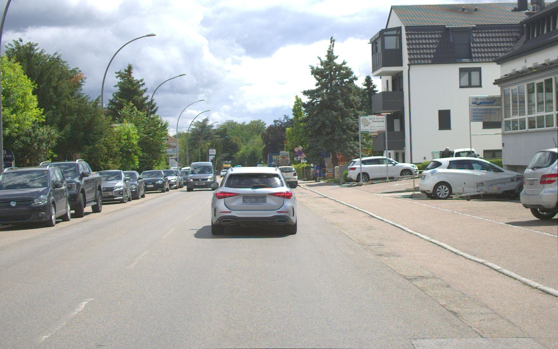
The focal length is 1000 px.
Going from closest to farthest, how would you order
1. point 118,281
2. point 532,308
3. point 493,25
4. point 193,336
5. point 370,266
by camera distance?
point 193,336 < point 532,308 < point 118,281 < point 370,266 < point 493,25

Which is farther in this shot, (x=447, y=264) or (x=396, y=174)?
(x=396, y=174)

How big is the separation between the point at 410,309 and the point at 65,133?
34.8 meters

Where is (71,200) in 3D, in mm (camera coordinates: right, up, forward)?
(-5752, -810, 27905)

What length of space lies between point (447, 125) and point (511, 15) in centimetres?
974

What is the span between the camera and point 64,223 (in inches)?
1067

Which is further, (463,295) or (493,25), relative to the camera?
(493,25)

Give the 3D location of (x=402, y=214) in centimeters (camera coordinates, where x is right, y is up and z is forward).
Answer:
(348, -119, 2756)

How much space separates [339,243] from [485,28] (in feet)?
173

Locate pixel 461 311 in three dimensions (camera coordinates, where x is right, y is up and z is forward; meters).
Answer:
(1.87, -1.42, 10.12)

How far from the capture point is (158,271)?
45.9 feet

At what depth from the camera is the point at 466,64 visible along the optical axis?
6738cm

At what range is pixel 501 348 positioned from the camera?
8.08m

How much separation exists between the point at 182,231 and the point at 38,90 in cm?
2159

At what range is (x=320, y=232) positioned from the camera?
2142 cm

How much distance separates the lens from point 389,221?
2602 centimetres

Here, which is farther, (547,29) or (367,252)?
(547,29)

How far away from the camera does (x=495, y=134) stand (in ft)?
221

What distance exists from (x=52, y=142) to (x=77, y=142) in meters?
5.73

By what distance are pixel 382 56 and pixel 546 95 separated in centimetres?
3748

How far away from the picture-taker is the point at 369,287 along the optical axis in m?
12.0

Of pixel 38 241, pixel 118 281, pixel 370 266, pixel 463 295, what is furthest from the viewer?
pixel 38 241

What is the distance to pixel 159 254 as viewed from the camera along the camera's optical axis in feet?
54.1
